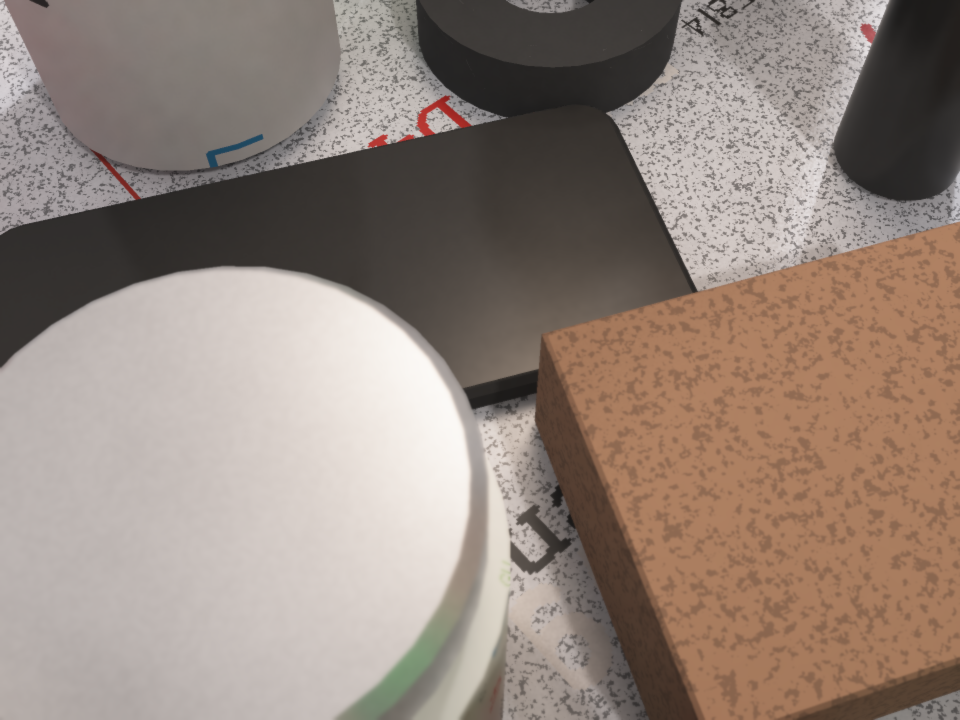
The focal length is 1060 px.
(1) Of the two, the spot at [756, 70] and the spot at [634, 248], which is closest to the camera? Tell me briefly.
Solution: That's the spot at [634, 248].
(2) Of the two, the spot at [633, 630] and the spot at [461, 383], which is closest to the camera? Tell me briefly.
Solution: That's the spot at [633, 630].
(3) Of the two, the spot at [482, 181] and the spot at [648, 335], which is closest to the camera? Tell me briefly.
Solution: That's the spot at [648, 335].
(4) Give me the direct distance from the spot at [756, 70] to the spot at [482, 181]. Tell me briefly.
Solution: Looks like 87 mm.
